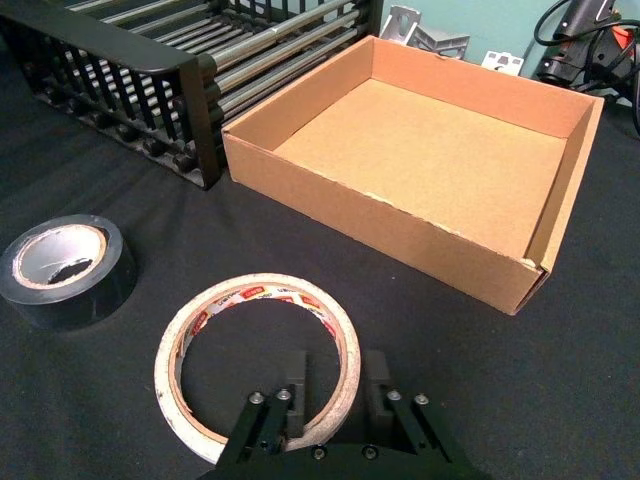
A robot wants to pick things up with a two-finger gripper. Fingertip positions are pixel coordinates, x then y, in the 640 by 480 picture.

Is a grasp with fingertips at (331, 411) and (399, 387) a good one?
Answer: No

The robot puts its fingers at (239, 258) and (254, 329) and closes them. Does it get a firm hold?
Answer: Yes

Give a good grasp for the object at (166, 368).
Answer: [[309, 342], [371, 325]]

